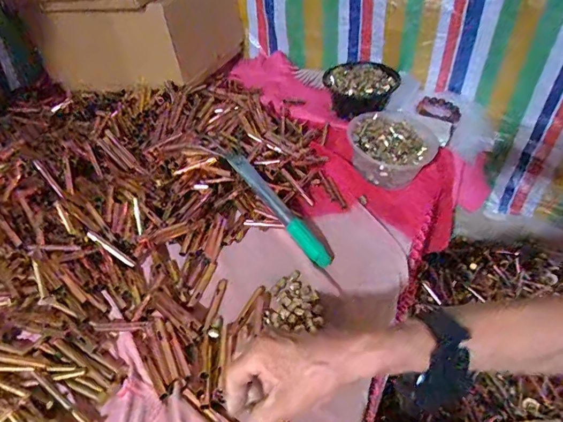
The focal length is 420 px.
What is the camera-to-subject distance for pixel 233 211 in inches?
28.08

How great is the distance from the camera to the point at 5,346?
525 millimetres

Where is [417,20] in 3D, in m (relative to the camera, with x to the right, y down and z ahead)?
(0.296, -0.417, 0.922)

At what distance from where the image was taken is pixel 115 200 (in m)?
0.698

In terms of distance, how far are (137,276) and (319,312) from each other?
0.270 meters

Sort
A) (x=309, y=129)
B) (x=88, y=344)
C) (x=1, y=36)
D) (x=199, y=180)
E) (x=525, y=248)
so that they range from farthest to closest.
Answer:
1. (x=525, y=248)
2. (x=1, y=36)
3. (x=309, y=129)
4. (x=199, y=180)
5. (x=88, y=344)

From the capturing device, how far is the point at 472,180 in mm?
1063

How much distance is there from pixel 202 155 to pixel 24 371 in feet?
1.307

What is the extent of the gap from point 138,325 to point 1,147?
1.781 ft

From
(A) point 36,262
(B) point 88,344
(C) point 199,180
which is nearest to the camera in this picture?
(B) point 88,344

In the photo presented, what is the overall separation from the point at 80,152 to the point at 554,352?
2.551 ft

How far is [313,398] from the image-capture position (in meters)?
0.371

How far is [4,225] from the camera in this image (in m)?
0.673

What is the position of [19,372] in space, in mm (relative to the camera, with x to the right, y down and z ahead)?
(-310, 191, 499)

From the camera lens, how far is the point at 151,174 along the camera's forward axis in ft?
2.422

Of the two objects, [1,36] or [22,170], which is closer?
[22,170]

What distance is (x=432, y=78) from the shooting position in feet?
3.345

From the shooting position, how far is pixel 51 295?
572 millimetres

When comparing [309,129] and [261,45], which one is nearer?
[309,129]

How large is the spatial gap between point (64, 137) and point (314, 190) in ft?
1.592

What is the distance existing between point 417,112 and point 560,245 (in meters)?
0.570

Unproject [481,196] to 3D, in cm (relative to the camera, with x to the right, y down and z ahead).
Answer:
(52.7, -3.9, 110.9)

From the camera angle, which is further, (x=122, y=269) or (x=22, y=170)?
(x=22, y=170)
